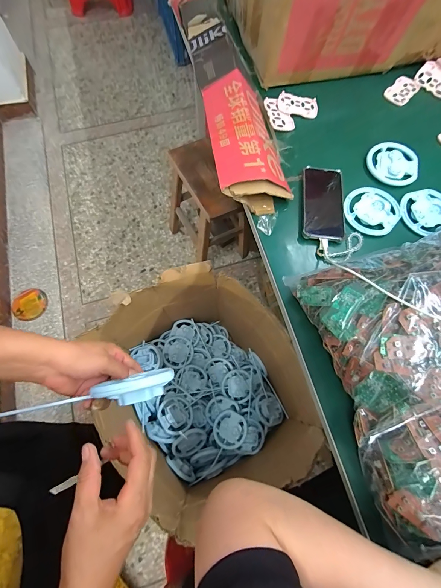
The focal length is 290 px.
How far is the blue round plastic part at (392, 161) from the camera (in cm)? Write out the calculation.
Edge pixels: (366, 164), (418, 164)
Physical span ≈ 11.0 cm
Apparent span = 418 - 366 = 52 px
Distance = focal length × physical span / apparent span = 290 × 11.0 / 52 = 61.3 cm
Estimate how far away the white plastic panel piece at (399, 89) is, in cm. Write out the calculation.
Edge pixels: (413, 79), (390, 103)
Physical span ≈ 7.8 cm
Apparent span = √((413 - 390)² + (103 - 79)²) = 33 px
Distance = focal length × physical span / apparent span = 290 × 7.8 / 33 = 68.5 cm
